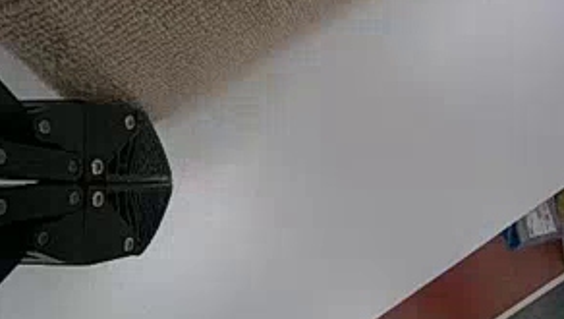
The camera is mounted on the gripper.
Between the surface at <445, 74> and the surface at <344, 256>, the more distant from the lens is the surface at <344, 256>.
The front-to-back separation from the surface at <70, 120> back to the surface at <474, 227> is 207 mm.
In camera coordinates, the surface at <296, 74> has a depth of 223 mm.
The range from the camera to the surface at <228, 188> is 251 mm.
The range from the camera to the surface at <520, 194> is 345 mm.
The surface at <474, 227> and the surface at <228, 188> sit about 226 mm from each other.
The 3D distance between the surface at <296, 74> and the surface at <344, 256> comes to 160 mm.
